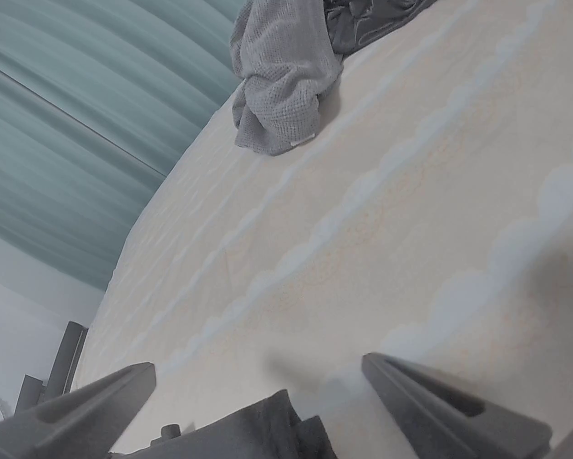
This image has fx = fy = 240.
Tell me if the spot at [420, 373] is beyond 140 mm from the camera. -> No
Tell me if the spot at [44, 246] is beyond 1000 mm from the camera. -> Yes
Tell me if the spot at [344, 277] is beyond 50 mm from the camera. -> Yes
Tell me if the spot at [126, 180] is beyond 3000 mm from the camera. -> No
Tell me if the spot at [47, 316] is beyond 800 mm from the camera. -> Yes
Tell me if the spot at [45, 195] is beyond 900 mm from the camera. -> Yes
